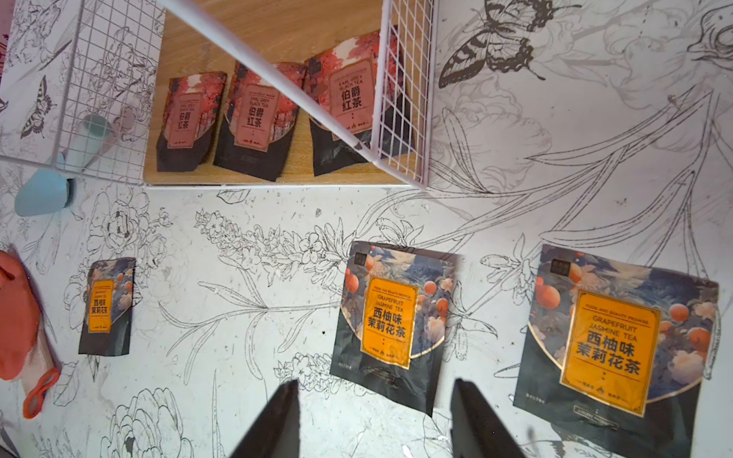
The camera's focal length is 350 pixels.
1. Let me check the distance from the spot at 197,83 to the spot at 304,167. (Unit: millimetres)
approximately 151 mm
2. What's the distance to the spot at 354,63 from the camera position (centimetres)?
approximately 25 cm
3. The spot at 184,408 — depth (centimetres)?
approximately 33 cm
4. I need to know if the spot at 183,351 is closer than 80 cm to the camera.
yes
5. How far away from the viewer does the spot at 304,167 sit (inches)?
approximately 11 in
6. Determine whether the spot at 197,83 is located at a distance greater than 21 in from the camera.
no
